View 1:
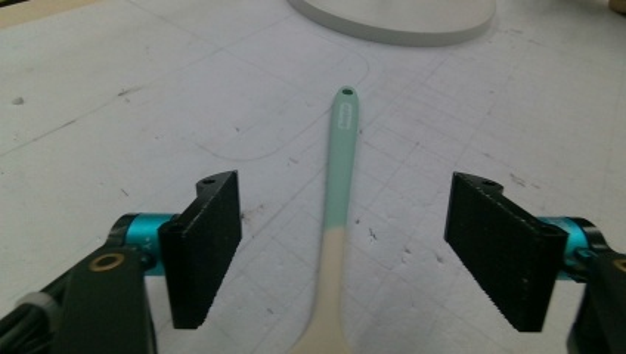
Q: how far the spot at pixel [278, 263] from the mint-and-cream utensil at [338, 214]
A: 1.4 inches.
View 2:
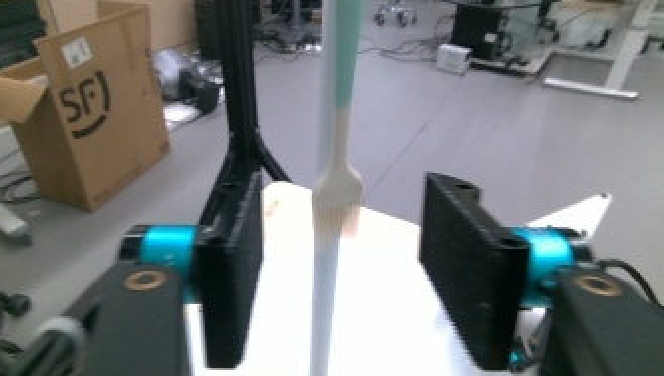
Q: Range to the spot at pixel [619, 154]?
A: 85.3 inches.
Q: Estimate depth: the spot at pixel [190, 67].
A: 94.4 inches.
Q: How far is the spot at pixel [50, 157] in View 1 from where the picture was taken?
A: 6.2 inches.
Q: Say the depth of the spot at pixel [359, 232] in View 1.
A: 5.7 inches.
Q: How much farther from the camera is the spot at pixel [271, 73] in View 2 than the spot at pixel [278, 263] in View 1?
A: 112.0 inches.
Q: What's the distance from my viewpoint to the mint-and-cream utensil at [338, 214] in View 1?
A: 5.7 inches.
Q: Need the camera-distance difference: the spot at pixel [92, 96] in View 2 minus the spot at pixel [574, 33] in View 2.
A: -84.7 inches.
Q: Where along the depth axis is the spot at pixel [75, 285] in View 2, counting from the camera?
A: 51.8 inches.
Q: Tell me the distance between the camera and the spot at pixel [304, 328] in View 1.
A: 4.6 inches.
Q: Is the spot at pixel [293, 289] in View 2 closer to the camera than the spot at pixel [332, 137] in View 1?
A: No.
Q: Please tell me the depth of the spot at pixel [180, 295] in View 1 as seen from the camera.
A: 2.7 inches.
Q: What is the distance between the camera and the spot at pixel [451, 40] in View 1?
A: 10.5 inches.
